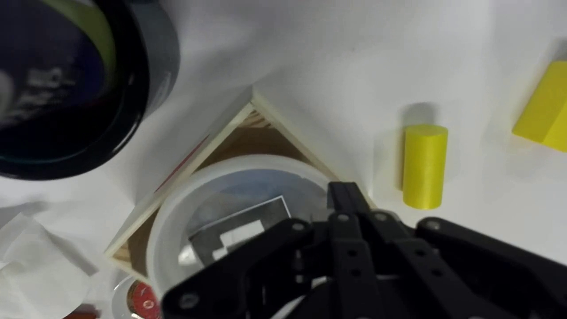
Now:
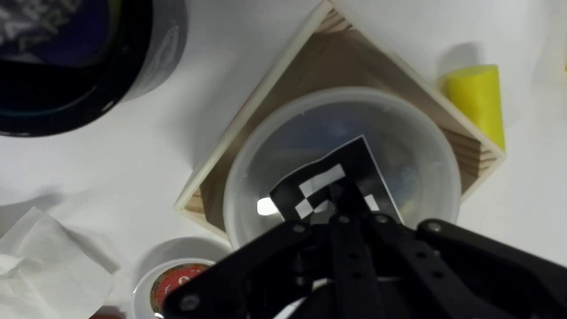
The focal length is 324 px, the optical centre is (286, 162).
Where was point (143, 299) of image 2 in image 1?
[121, 299]
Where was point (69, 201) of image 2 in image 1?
[54, 209]
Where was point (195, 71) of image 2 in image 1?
[182, 105]
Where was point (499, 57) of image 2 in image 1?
[455, 119]
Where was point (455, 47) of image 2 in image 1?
[415, 105]
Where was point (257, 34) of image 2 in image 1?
[241, 78]
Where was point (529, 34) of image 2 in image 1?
[479, 100]
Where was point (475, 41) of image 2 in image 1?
[432, 102]
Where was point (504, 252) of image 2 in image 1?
on the gripper
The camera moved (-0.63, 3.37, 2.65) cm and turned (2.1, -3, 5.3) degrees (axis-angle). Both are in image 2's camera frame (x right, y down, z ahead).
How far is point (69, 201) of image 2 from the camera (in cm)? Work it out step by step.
Match in image 1: (54, 209)
Lens distortion: small
Corrected for the turn = (54, 209) rotated by (-2.1, 3, -5.3) degrees = (83, 239)
Parallax in y = 239 − 201 = 38 px
Pixels from centre = 239 − 162 = 77 px
Depth = (focal length × move down − pixels from centre × move ahead) ÷ parallax = (324 × 3.37 − 77 × 2.65) ÷ 38 = (1091.88 − 204.05) ÷ 38 = 887.83 ÷ 38 = 23.4 cm
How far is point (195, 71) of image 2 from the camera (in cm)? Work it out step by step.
Match in image 1: (182, 105)
Lens distortion: small
Corrected for the turn = (182, 105) rotated by (-2.1, 3, -5.3) degrees = (197, 127)
Parallax in y = 127 − 71 = 56 px
Pixels from centre = 127 − 162 = -35 px
Depth = (focal length × move down − pixels from centre × move ahead) ÷ parallax = (324 × 3.37 − (-35) × 2.65) ÷ 56 = (1091.88 − (-92.75)) ÷ 56 = 1184.63 ÷ 56 = 21.2 cm
